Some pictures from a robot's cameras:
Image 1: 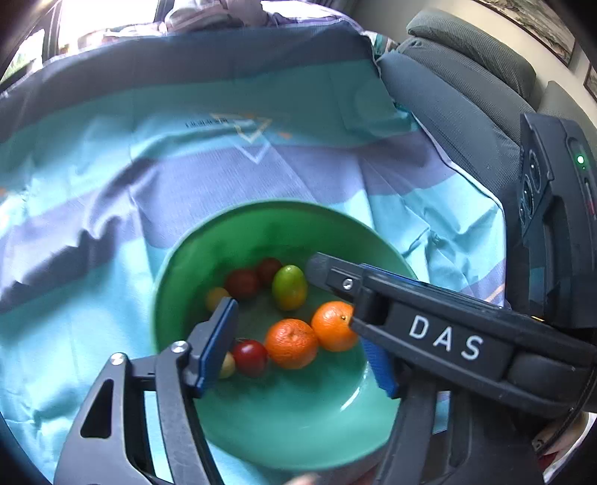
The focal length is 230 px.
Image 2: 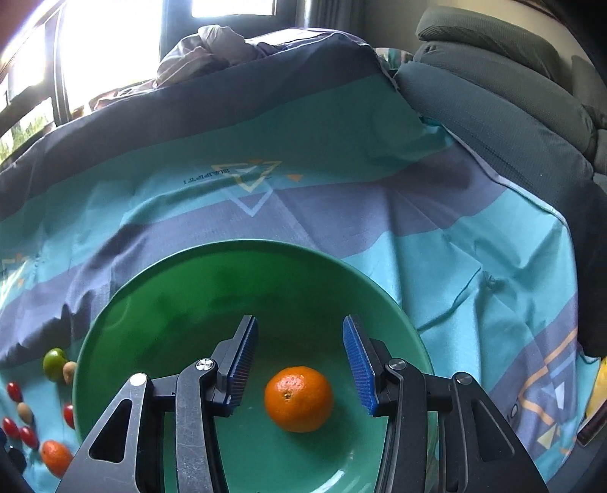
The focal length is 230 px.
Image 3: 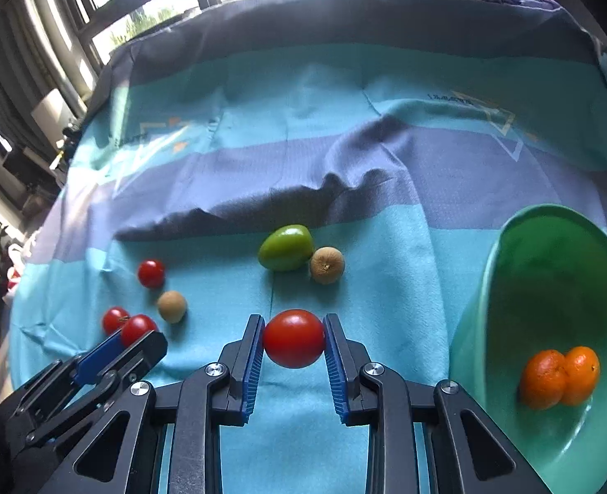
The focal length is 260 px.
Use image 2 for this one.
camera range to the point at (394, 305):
0.130 m.
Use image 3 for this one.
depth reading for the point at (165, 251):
0.223 m.
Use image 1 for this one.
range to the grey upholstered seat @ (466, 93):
0.490 m.
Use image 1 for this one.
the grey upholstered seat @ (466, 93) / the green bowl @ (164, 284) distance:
0.922 m.
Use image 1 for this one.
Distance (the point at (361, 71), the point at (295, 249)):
0.533 m.
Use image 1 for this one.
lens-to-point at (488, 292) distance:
0.334 m.
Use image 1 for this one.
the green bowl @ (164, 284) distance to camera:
0.125 m.
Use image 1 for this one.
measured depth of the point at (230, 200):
0.280 m.
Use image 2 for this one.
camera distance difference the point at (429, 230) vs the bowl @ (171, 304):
0.180 m.
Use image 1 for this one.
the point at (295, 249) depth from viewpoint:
0.236 m.
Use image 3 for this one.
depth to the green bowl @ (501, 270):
0.151 m.
